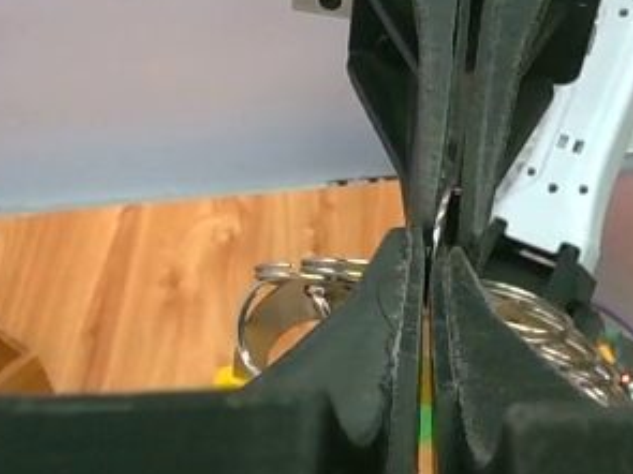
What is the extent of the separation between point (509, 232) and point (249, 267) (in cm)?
28.4

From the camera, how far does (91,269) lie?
73.9 centimetres

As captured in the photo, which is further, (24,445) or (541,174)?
(541,174)

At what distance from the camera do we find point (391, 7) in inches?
7.09

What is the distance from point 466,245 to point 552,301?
34.4cm

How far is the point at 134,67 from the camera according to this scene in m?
0.767

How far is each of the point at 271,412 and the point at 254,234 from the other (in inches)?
28.12

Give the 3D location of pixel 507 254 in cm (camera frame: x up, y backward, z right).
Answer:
(-1.0, -49.3, 11.4)

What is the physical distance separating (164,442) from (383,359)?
0.056 m

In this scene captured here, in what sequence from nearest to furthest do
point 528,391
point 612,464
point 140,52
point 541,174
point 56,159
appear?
point 612,464 < point 528,391 < point 541,174 < point 140,52 < point 56,159

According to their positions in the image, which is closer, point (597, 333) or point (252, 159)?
point (597, 333)

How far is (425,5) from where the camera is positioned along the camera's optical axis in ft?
0.502

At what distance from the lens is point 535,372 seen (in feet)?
0.281

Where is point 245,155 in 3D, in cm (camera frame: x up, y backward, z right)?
(8.1, -83.8, -6.8)

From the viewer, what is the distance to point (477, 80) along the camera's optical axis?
5.96 inches

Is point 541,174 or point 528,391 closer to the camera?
point 528,391

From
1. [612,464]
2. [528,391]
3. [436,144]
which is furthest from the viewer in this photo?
[436,144]

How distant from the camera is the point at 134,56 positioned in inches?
29.90

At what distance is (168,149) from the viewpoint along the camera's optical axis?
32.72 inches

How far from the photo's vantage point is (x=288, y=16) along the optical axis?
73.4cm

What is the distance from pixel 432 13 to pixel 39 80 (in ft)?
2.244

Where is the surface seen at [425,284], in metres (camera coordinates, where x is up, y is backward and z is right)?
(-0.007, -0.119, 0.016)

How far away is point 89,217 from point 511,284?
439 millimetres
